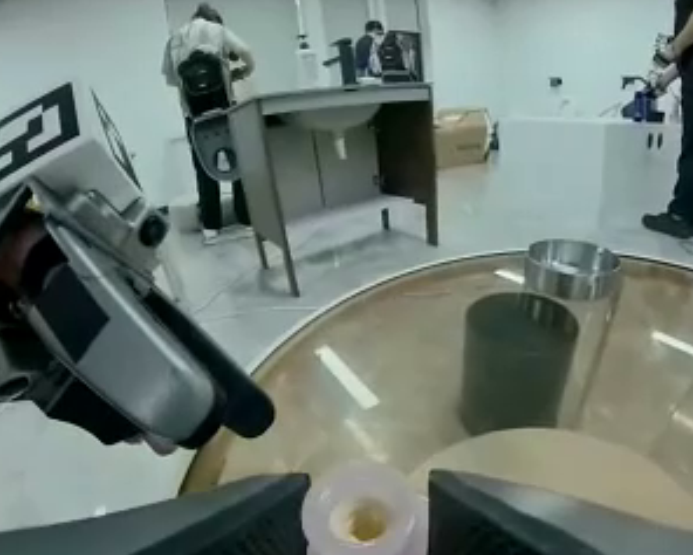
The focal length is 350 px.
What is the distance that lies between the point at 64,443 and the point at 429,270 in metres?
1.169

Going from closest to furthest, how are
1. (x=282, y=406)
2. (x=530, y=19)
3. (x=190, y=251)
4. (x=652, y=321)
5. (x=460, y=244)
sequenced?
(x=282, y=406), (x=652, y=321), (x=460, y=244), (x=190, y=251), (x=530, y=19)

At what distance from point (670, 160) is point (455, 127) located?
2404 millimetres

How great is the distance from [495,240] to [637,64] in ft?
14.290

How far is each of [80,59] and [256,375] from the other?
4396mm

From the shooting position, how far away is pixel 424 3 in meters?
4.378

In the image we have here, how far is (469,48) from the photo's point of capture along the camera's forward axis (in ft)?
16.276

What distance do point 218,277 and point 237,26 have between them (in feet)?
11.495

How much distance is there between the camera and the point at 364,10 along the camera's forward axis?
168.64 inches

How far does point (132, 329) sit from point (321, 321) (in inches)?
9.87

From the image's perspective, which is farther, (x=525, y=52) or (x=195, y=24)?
(x=525, y=52)

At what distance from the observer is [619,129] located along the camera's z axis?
153.1 centimetres

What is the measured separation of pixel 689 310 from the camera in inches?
12.05

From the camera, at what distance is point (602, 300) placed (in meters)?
0.294

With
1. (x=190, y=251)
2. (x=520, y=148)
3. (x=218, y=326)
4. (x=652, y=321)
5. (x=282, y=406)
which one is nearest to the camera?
(x=282, y=406)

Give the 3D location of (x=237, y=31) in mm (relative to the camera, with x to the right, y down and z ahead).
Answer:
(-1290, -2874, 3641)

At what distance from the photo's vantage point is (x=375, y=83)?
1.335m

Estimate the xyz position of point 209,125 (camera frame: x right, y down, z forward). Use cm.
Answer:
(-87.3, -97.1, 211.1)

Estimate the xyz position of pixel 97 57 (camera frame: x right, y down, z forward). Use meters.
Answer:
(-2.590, -2.297, 2.962)

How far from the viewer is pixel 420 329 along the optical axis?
40.0 cm

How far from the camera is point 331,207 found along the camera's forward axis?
1.895 meters

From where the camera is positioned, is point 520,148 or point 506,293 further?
point 520,148

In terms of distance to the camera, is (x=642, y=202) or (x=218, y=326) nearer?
(x=218, y=326)
